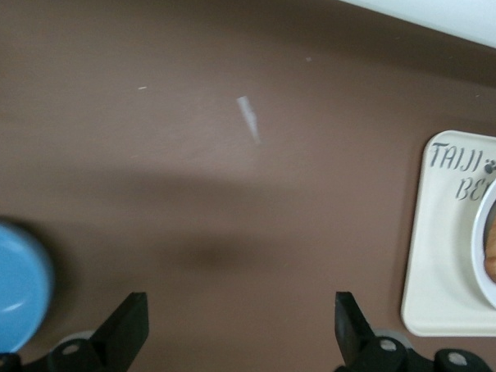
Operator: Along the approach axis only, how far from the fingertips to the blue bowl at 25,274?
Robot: 13.3 centimetres
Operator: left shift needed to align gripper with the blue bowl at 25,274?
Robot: Yes
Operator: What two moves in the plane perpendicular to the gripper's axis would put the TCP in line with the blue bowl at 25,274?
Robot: Left by 21.6 centimetres / down by 4.1 centimetres
